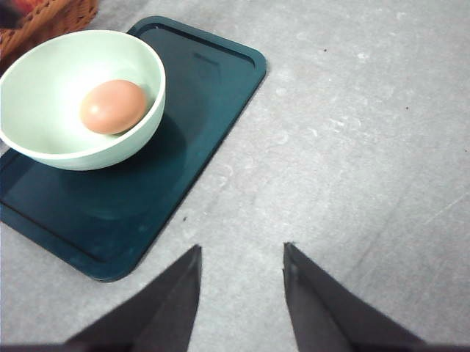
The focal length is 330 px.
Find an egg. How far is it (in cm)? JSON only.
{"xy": [113, 106], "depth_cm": 27.5}
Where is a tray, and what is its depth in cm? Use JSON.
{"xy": [98, 219], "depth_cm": 27.2}
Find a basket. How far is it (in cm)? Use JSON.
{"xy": [54, 17], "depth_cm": 32.6}
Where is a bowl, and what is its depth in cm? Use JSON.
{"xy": [45, 87], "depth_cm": 28.6}
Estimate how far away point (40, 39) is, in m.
0.325
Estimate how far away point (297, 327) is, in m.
0.103
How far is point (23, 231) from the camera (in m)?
0.262
